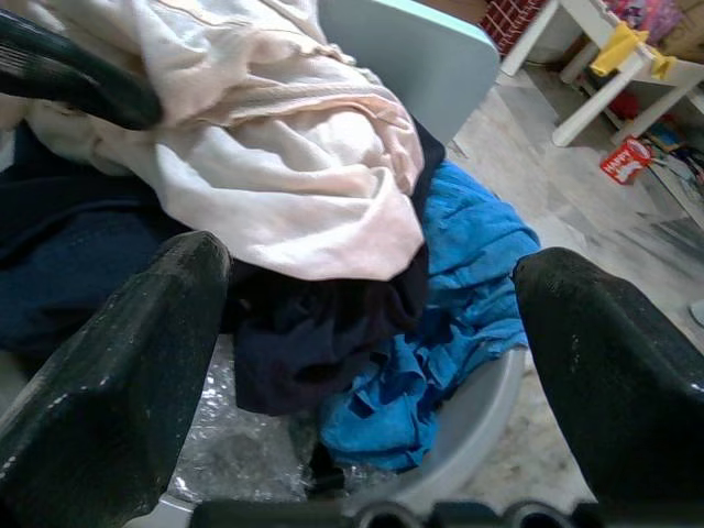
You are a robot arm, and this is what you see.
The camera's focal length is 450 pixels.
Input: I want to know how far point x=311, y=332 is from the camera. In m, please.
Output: 0.199 meters
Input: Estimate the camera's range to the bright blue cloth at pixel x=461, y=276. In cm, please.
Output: 29.1 centimeters
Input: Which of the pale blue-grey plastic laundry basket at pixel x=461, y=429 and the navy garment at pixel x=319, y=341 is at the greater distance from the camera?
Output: The pale blue-grey plastic laundry basket
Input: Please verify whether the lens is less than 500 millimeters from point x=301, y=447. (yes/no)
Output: Yes
